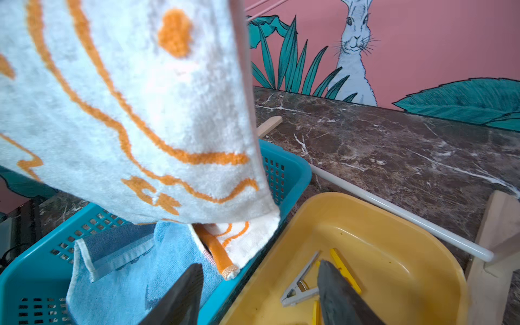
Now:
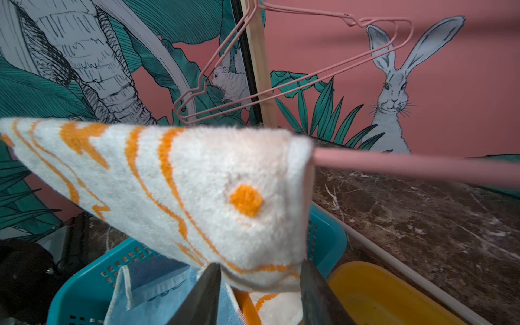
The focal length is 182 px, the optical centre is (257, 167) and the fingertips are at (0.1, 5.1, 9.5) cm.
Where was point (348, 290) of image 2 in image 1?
[316, 222]
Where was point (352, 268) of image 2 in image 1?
[318, 200]
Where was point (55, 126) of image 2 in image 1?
out of view
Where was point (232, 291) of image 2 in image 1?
[195, 231]
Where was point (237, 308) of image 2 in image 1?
[203, 249]
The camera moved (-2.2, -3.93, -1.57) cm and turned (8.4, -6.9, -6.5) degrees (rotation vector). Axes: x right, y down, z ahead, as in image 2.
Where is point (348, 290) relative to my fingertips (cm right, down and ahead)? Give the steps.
Match in image 1: (316, 222)
Lens distortion: small, but non-square pixels can throw off triangulation
Estimated depth: about 26.4 cm
Right of the camera: about 13.3 cm
Down from the camera: about 16.7 cm
Offset = (right, down, depth) - fingertips = (13.3, 16.7, 26.4) - (0.1, 5.1, 9.5) = (13.2, 11.6, 16.9) cm
Is that point where the fingertips would close? no
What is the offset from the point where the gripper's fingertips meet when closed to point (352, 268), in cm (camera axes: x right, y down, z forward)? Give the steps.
Match in image 1: (318, 200)
Lens distortion: small, but non-square pixels can throw off triangulation
Estimated depth: about 24.6 cm
Right of the camera: about 12.8 cm
Down from the camera: about 12.8 cm
Offset = (right, down, depth) - fingertips = (12.8, 12.8, 24.6) - (0.1, 5.1, 9.5) = (12.7, 7.7, 15.1) cm
Is that point where the fingertips would close? no
